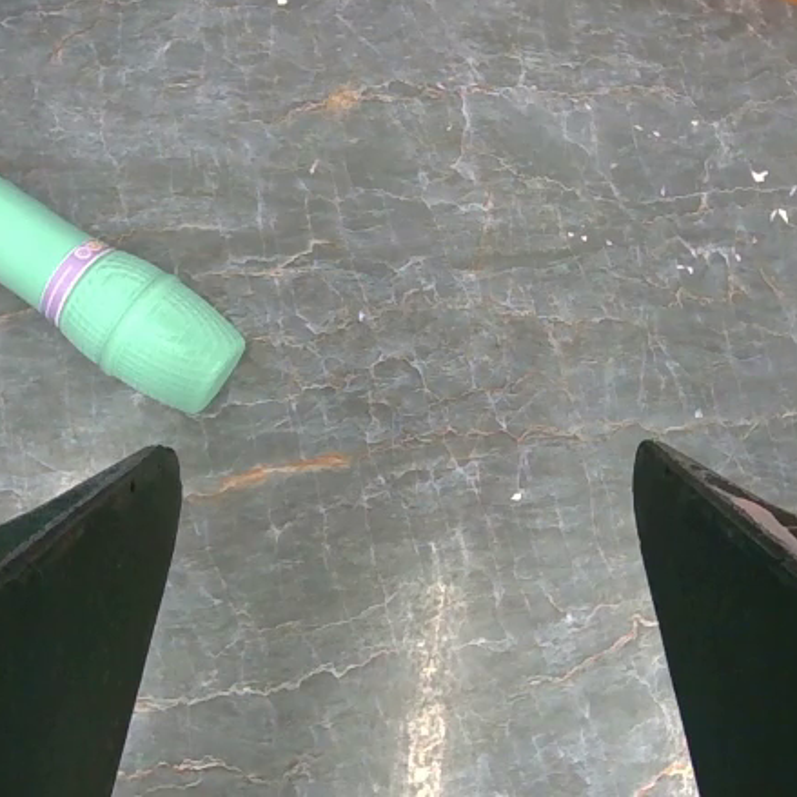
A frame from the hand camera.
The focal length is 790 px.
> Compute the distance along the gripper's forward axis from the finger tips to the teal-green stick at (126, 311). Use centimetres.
11.3 cm
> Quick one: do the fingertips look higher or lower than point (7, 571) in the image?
higher
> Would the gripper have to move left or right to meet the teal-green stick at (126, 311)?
left
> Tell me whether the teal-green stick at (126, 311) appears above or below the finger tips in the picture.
above
